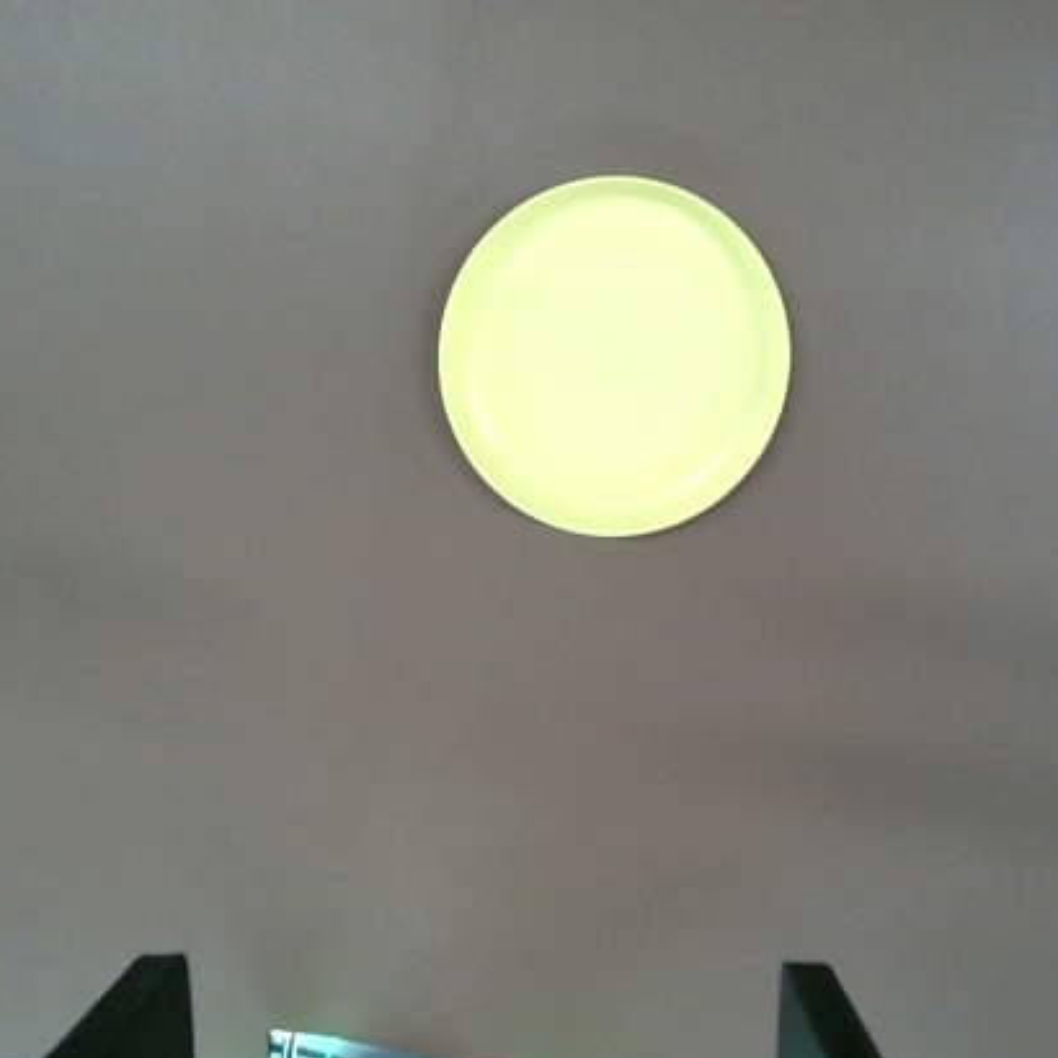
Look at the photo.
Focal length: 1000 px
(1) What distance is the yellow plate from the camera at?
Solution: about 0.535 meters
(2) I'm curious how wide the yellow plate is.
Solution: about 0.187 meters
